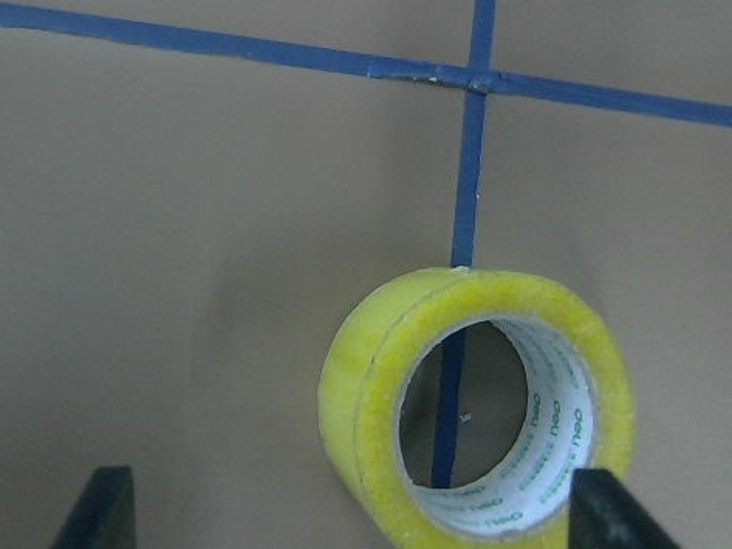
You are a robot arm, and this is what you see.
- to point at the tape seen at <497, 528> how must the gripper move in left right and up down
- 0.064 metres to the right, then 0.066 metres down.
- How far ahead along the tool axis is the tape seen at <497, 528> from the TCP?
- 0.100 metres.
